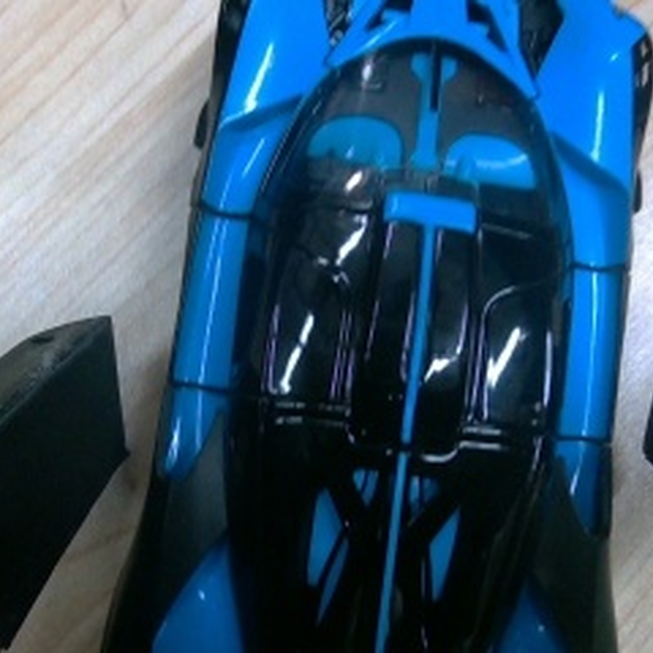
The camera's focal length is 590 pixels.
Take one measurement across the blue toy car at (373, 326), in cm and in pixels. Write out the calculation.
Physical size ≈ 6.0 cm
Opposite edges: (181, 313), (618, 343)
Apparent size = √((618 − 181)² + (343 − 313)²) = 438 px
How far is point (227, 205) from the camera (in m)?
0.079
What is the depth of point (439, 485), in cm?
7.0
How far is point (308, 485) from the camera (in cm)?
7.1
